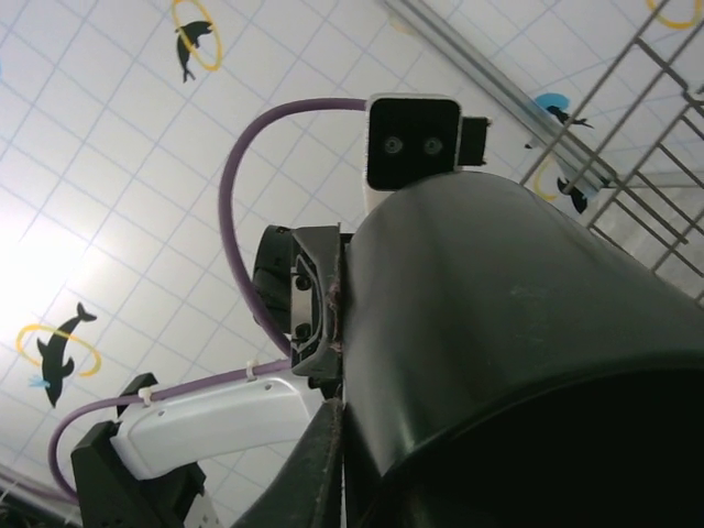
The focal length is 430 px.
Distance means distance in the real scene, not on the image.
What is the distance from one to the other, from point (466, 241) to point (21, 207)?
2.631 ft

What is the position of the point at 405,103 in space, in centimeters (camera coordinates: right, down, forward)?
(2.1, -7.0, 18.8)

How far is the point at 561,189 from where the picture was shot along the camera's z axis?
768 mm

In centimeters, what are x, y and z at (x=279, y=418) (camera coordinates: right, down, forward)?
(-5.6, 11.2, 31.3)

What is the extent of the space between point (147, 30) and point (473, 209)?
0.727m

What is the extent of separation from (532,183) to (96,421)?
81.6 cm

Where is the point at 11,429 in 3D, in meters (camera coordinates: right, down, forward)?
(-0.591, 0.283, 0.730)

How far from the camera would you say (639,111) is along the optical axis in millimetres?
553

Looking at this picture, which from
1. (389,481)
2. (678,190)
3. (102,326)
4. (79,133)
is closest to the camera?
(389,481)

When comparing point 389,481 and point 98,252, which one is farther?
point 98,252

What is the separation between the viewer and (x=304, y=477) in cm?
6.1

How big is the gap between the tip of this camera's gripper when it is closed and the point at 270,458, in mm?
778

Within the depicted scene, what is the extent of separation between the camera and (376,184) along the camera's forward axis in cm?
20.2

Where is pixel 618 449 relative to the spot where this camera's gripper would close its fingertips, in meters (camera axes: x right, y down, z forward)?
(0.065, 0.013, 0.014)

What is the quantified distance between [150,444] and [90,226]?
493 millimetres

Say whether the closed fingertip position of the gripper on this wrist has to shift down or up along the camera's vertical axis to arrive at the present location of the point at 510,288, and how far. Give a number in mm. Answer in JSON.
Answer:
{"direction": "up", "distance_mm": 30}

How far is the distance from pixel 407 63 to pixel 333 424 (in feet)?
2.370

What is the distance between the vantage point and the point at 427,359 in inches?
2.82

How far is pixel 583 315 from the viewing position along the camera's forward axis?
67mm

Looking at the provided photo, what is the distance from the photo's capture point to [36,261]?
68.7 centimetres

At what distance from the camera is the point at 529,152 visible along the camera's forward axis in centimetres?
74.8

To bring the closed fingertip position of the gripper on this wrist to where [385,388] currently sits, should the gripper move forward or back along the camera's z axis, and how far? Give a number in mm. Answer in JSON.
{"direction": "back", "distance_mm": 20}

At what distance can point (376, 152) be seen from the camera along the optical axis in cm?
19.6

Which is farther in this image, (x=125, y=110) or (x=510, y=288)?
(x=125, y=110)

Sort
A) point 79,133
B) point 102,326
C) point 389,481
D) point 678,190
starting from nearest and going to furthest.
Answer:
point 389,481 < point 678,190 < point 79,133 < point 102,326

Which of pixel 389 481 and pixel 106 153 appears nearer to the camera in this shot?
pixel 389 481

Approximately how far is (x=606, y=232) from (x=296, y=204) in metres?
0.481
